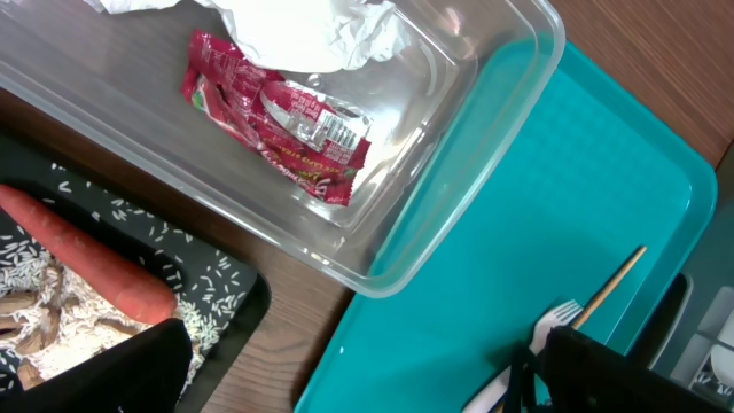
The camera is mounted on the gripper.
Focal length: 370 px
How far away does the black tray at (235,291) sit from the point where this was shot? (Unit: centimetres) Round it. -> 28
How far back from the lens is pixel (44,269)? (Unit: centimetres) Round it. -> 24
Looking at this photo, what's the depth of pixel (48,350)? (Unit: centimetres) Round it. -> 25
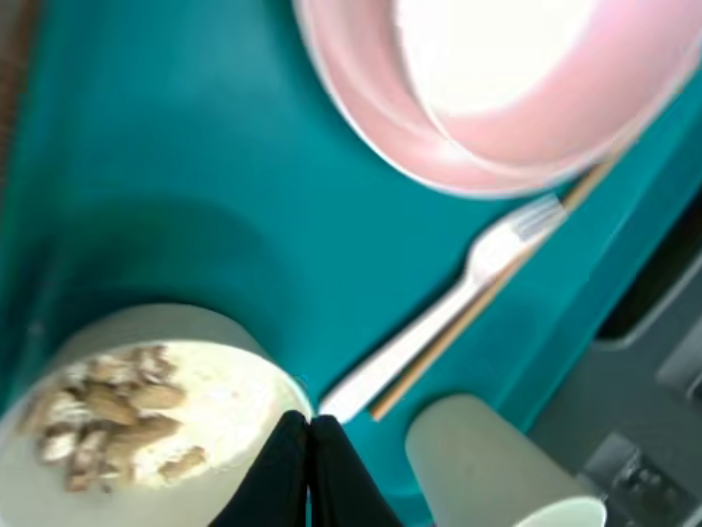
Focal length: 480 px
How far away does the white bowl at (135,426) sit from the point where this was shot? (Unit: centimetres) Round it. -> 19
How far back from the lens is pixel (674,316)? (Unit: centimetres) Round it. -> 27
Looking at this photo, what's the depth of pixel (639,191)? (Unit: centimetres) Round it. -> 27
